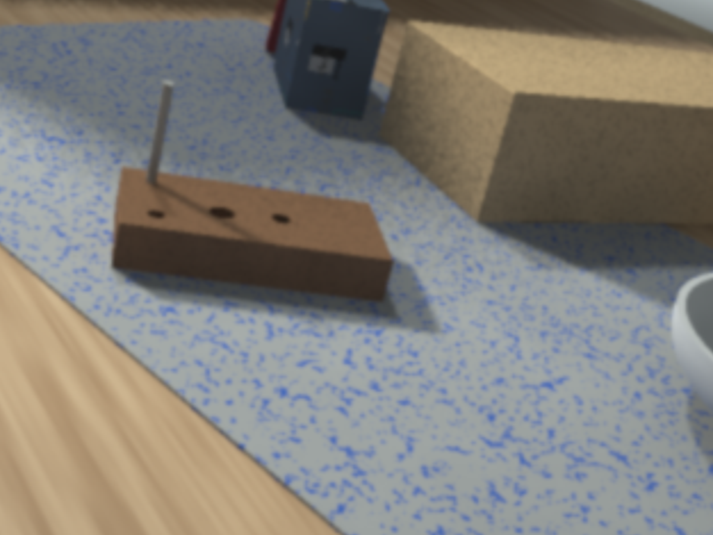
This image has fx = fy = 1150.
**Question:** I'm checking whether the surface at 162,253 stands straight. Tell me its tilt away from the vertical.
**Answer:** roughly 0 deg

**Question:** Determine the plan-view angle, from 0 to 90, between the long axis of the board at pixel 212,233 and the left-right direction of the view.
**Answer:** roughly 10 deg

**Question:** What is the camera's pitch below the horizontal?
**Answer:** roughly 25 deg

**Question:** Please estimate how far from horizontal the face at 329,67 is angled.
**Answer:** roughly 90 deg

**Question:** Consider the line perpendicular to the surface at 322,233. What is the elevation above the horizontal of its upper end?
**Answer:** roughly 90 deg

